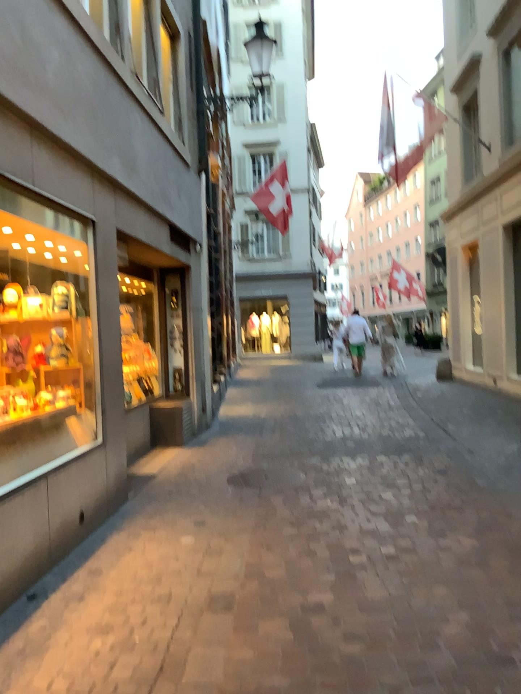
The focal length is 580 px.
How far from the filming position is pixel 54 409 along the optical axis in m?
3.75

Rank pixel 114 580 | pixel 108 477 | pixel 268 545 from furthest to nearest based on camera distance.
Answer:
pixel 108 477 → pixel 268 545 → pixel 114 580

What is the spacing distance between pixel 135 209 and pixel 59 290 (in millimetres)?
1153

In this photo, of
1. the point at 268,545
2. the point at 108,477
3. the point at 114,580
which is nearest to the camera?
the point at 114,580

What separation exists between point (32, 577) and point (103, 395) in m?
1.51

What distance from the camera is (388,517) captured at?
396 cm

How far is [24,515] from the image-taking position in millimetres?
3031

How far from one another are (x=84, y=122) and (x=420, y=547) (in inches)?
137

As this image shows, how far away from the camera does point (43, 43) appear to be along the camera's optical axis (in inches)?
136

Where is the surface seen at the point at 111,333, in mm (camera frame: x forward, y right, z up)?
(4438, -1138, 46)

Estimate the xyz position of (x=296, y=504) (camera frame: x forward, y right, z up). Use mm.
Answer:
(4387, 277, -1253)

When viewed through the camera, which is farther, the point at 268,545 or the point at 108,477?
the point at 108,477

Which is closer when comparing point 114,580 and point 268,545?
point 114,580

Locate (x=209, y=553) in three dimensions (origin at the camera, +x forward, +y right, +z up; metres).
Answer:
(3.48, -0.30, -1.29)

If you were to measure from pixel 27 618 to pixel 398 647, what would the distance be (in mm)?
1694

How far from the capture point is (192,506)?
14.4ft

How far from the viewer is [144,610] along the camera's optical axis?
2.75m

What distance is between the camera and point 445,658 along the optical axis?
2.30 meters

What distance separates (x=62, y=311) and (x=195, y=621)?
2.38 m

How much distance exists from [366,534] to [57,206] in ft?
9.58

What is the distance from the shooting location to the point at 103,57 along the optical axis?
4324mm

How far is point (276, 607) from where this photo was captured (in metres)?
2.76
